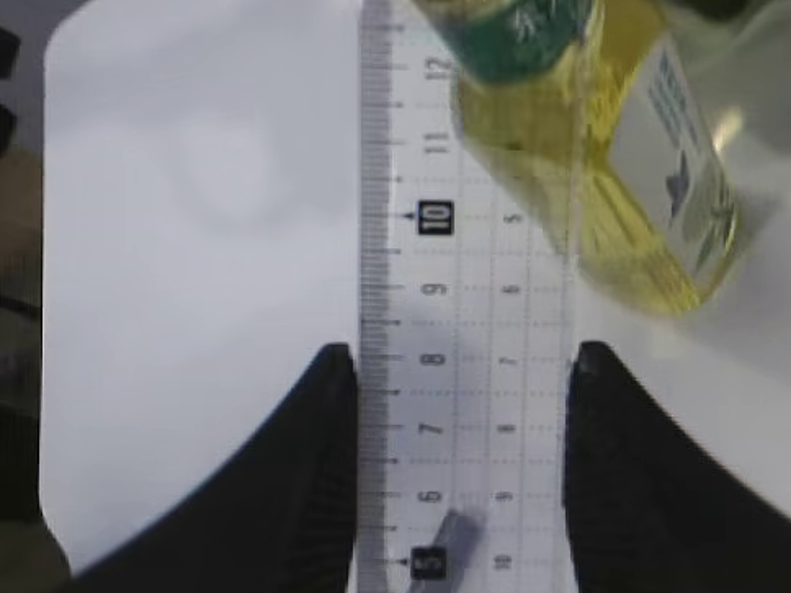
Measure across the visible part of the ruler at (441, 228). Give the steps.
Real span ≈ 2.4 cm
Edge pixels: (361, 228), (540, 228)
Span in pixels = 540 - 361 = 179 px
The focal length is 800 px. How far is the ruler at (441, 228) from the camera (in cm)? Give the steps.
Depth = focal length × real span / span in pixels = 800 × 2.4 / 179 = 10.7 cm
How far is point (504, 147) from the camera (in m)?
0.106
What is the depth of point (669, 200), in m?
0.261
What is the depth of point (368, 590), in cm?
11.2
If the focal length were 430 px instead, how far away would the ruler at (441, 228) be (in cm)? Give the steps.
Depth = focal length × real span / span in pixels = 430 × 2.4 / 179 = 5.8 cm
